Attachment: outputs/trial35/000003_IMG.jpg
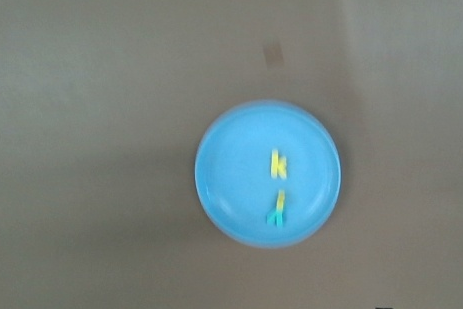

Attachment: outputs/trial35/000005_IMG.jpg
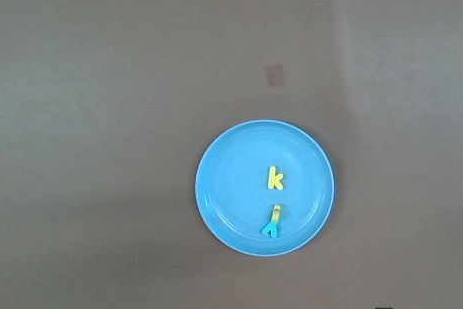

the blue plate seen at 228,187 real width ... 19.9 cm.
